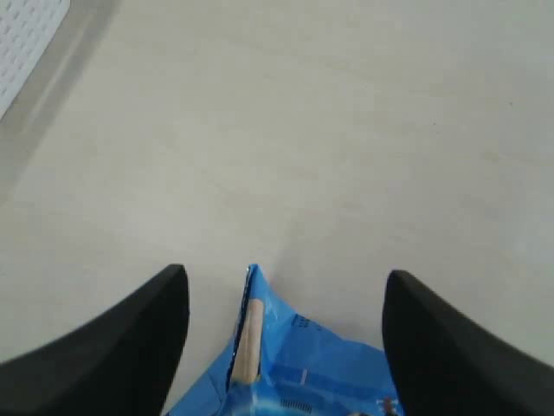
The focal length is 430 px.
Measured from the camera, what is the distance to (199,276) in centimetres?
23.1

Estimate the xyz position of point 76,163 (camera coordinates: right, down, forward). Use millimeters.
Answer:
(-113, -16, 242)

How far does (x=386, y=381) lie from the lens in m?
0.195

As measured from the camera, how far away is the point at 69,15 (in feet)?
0.858

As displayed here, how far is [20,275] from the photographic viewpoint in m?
0.228

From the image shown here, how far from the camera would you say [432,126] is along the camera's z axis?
9.98 inches

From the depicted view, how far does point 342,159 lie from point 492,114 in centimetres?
9.5

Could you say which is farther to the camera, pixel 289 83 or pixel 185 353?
pixel 289 83

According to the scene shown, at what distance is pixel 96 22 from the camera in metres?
0.261

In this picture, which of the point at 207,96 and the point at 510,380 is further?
the point at 207,96

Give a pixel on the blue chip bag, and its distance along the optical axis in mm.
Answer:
(294, 365), 202 mm

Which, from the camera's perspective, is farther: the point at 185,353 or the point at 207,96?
the point at 207,96

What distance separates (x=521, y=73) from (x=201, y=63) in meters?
0.195

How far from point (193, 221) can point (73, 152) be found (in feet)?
0.260

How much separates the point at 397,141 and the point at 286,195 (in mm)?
73

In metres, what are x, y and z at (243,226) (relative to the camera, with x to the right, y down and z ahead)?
(-0.018, 0.020, 0.237)

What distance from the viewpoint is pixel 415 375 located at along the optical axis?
0.317ft

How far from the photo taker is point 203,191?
241 mm
